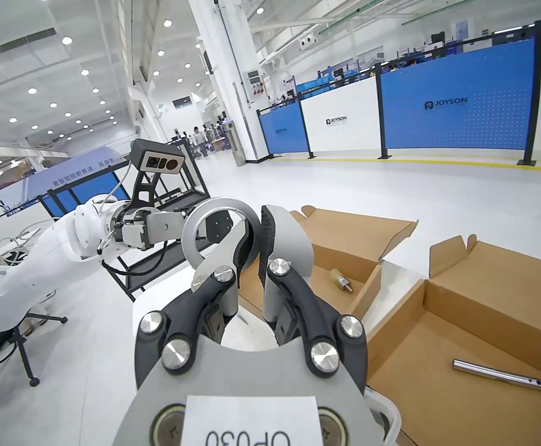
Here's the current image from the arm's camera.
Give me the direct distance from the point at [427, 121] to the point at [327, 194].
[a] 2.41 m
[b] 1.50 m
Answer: [b] 1.50 m
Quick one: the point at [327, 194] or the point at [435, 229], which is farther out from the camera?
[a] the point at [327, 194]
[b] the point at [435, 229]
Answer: [a] the point at [327, 194]
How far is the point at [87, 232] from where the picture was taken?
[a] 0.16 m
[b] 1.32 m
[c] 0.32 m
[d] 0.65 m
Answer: [c] 0.32 m
